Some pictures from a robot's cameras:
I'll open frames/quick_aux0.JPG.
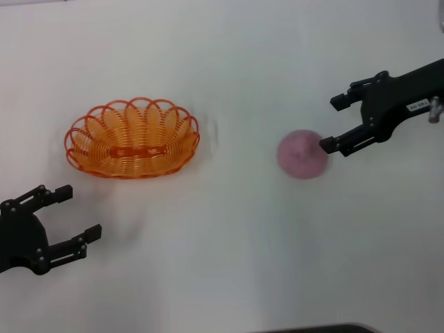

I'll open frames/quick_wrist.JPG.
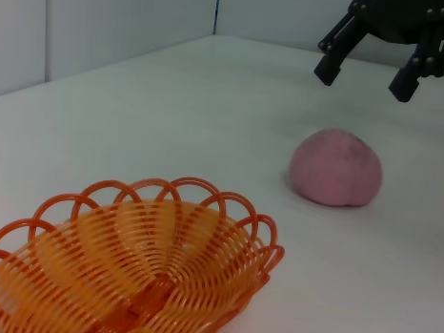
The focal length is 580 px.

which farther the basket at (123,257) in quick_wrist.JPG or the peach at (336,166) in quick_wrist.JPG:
The peach
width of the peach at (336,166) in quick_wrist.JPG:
63 millimeters
